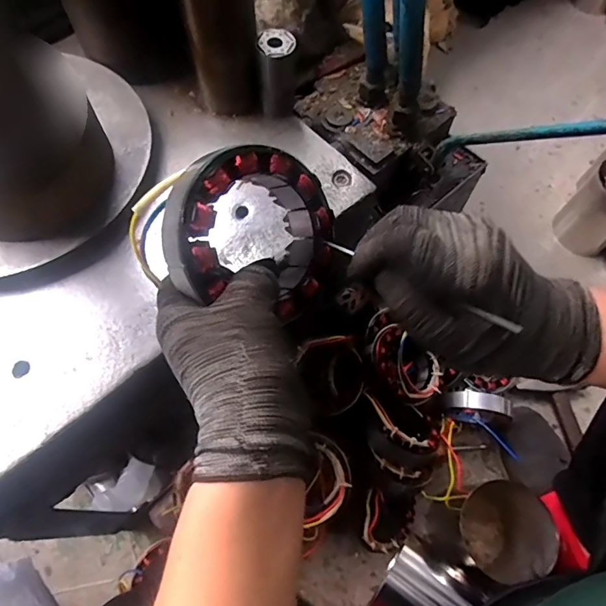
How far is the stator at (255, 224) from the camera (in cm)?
30.8
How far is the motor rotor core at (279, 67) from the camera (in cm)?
45.7
